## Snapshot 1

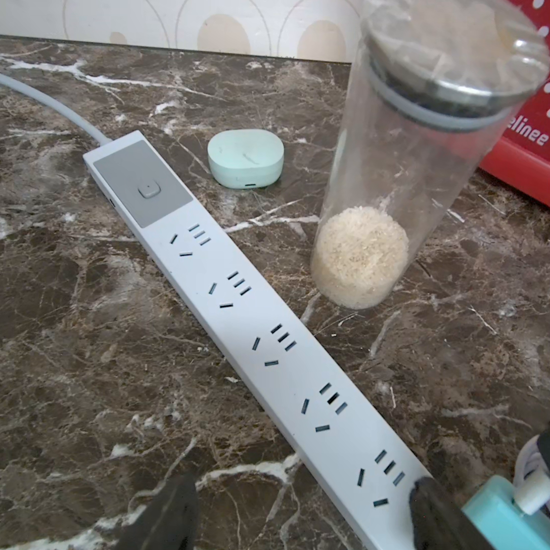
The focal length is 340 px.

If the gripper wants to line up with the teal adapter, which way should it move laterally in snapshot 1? Right
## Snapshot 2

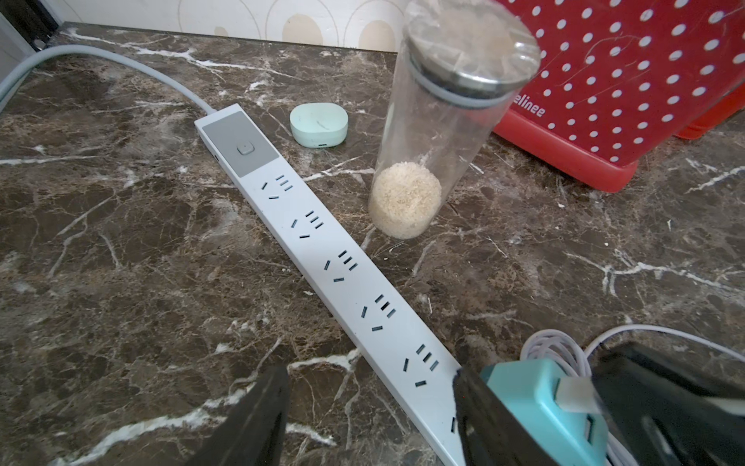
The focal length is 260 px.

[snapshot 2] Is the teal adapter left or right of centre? Right
